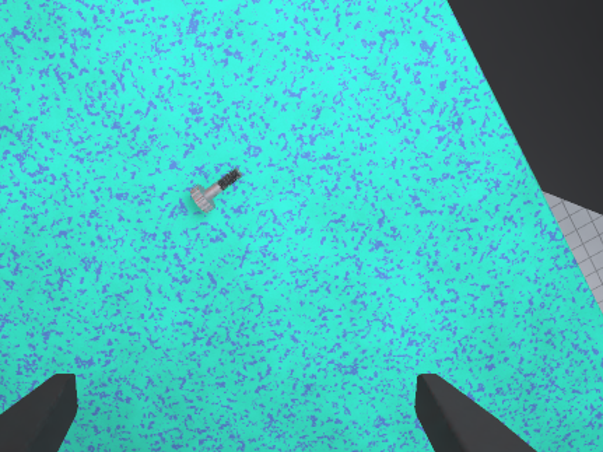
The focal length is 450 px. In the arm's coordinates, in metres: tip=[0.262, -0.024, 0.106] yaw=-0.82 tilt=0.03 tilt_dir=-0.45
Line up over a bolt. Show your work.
Bolt: pixel (213, 191)
Spot straight below the gripper: (238, 179)
Offset right in the picture ≈ -0.016 m
Offset up in the picture ≈ -0.004 m
Picture right, in the arm's axes = (cos(yaw), sin(yaw)) = (cos(-0.82), sin(-0.82)) = (0.682, -0.731)
Picture up, in the arm's axes = (-sin(yaw), cos(yaw)) = (0.731, 0.682)
Move = offset right · picture right + offset up · picture up = -0.016 · (0.682, -0.731) + (-0.004) · (0.731, 0.682) = (-0.014, 0.009) m
Target = tip + move = (0.262, -0.024) + (-0.014, 0.009) = (0.248, -0.015) m
Distance to move = √((-0.014)² + 0.009²) = 0.017 m
Lined up before the move (within 0.02 m)? 0.017 < 0.02, so yes
